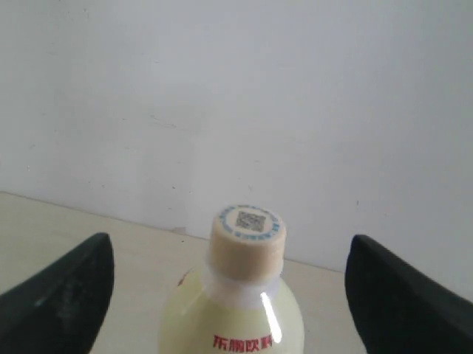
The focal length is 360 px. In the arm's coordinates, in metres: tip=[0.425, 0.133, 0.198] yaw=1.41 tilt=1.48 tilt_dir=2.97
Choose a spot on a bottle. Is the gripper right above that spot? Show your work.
Bottle: pixel (236, 318)
Where the gripper would land: (223, 332)
Gap right in the picture ≈ 0.004 m
Gap up in the picture ≈ 0.005 m
Picture right, in the arm's axes = (cos(yaw), sin(yaw)) = (cos(1.41), sin(1.41)) = (0.160, 0.987)
Picture up, in the arm's axes = (-sin(yaw), cos(yaw)) = (-0.987, 0.160)
Move = gap right · picture right + gap up · picture up = 0.004 · (0.160, 0.987) + 0.005 · (-0.987, 0.160) = (-0.004, 0.005) m
New position = tip + move = (0.425, 0.133) + (-0.004, 0.005) = (0.421, 0.138) m
Length of the move = √((-0.004)² + 0.005²) = 0.006 m
Lined up (within 0.02 m)? 0.006 < 0.02, so yes
